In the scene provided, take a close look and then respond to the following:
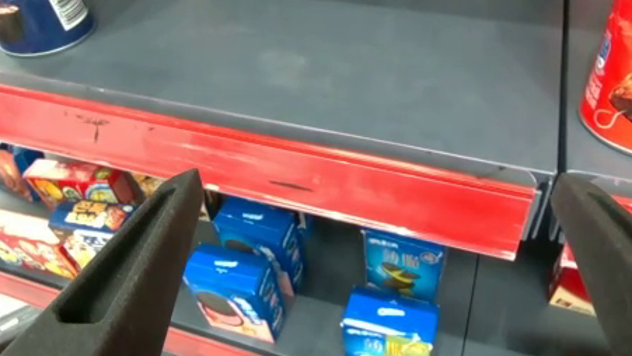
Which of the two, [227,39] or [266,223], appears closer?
[227,39]

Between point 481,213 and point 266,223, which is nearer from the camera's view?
point 481,213

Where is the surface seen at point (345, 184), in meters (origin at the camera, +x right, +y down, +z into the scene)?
(0.017, 0.004, 0.262)

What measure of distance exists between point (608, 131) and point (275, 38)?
0.720 ft

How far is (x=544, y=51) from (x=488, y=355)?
1.429ft

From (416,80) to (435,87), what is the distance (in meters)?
0.01

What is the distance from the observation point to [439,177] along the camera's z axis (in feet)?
0.78

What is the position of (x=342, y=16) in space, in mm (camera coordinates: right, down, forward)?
(20, -118, 342)

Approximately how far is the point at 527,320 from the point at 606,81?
47.7cm

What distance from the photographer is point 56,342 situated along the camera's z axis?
0.07m

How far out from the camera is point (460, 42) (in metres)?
0.30

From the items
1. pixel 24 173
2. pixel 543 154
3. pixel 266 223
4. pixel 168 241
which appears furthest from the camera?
pixel 24 173

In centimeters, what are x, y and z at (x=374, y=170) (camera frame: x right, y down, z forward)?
(3.2, -0.4, 25.0)

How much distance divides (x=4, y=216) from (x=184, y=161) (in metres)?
0.60

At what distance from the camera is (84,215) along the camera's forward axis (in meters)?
0.64

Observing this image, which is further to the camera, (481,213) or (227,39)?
(227,39)

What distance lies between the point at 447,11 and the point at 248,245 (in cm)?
37.6

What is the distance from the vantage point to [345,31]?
0.33 m

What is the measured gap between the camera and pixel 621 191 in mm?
215

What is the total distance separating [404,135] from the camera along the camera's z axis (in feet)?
0.83

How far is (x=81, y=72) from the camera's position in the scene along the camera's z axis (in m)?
0.33

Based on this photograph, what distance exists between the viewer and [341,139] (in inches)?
10.27

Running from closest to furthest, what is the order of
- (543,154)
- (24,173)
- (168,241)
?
(168,241) < (543,154) < (24,173)
